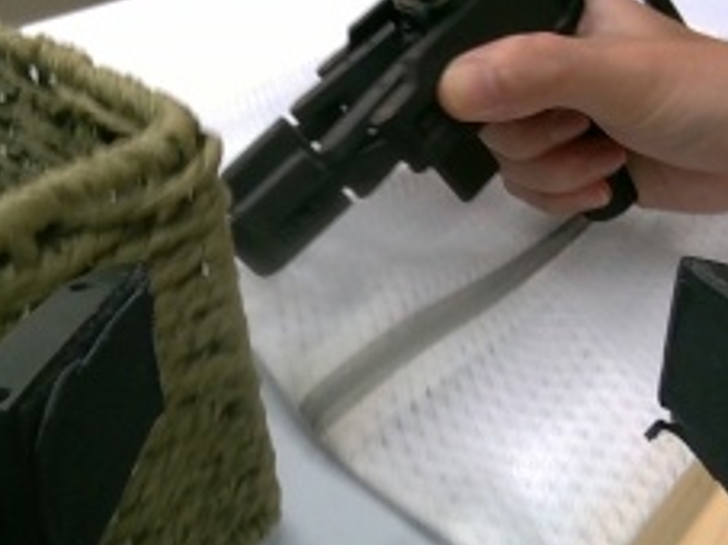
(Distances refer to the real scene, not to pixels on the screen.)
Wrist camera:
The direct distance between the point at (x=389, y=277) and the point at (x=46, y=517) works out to 210 millimeters.
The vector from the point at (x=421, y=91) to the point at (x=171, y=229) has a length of 115 millimeters.
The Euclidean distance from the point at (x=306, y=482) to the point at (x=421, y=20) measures 153 millimeters.
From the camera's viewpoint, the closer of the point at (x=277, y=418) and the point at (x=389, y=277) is the point at (x=277, y=418).
